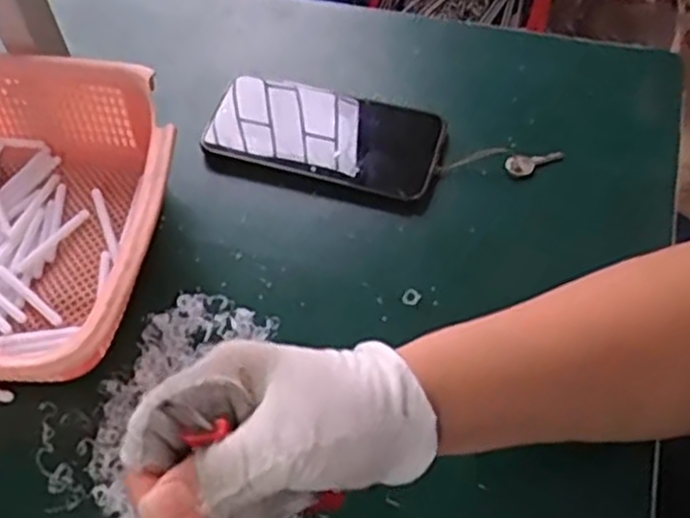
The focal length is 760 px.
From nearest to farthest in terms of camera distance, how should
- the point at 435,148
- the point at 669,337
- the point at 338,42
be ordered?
the point at 669,337
the point at 435,148
the point at 338,42

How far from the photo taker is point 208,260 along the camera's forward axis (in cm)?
49.0

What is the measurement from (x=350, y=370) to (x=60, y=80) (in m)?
0.308

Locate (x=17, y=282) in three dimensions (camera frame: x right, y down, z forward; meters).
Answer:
(-0.207, 0.015, 0.469)

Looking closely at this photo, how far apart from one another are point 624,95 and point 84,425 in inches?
16.33

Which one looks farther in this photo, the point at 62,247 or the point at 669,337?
the point at 62,247

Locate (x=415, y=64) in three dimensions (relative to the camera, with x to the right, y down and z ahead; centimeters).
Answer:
(5.2, -14.6, 56.5)

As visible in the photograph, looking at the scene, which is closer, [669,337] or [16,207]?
[669,337]

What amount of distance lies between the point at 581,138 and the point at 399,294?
17.6cm

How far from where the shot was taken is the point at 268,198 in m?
0.509

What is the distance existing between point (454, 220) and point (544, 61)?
0.149m

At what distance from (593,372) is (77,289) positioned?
0.305 m

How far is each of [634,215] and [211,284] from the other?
27.6 centimetres

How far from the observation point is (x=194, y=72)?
1.906 feet

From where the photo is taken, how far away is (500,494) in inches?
16.26

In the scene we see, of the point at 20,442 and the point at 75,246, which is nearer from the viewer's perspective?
the point at 20,442

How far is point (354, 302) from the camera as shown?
1.550ft

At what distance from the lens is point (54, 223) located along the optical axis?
1.623ft

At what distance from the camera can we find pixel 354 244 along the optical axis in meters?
0.491

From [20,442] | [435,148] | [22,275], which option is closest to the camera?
[20,442]

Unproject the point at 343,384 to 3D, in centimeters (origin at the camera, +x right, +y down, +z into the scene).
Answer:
(-0.1, 4.9, 30.4)

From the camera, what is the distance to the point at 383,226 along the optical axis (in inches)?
19.60

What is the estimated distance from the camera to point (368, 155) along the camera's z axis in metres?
0.527
